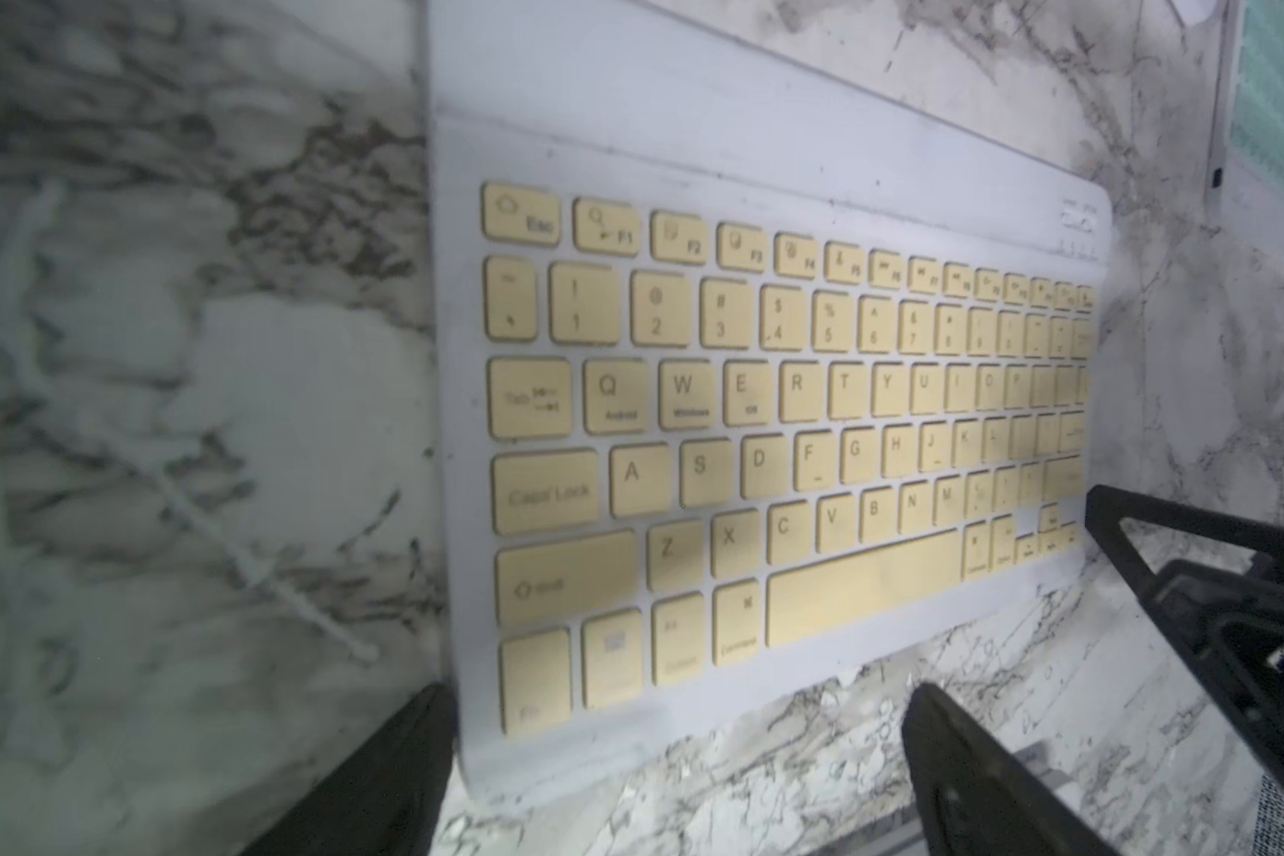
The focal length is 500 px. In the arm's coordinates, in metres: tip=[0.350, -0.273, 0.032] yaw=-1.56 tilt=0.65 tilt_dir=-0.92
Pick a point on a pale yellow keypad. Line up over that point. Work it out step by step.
Pale yellow keypad: at (521, 212)
Where the gripper would land: (634, 670)
Gap right in the image ≈ -0.020 m
Gap up in the image ≈ 0.086 m
Image right, in the arm's axes = (cos(yaw), sin(yaw)) = (cos(-1.56), sin(-1.56)) = (0.011, -1.000)
Image up, in the arm's axes = (-sin(yaw), cos(yaw)) = (1.000, 0.011)
Move = gap right × image right + gap up × image up = -0.020 × (0.011, -1.000) + 0.086 × (1.000, 0.011) = (0.086, 0.021) m
Goal = tip + move = (0.350, -0.273) + (0.086, 0.021) = (0.436, -0.252) m
Length of the move = √(0.086² + 0.021²) = 0.089 m
Lined up already (within 0.02 m)? 0.089 ≥ 0.02, so no
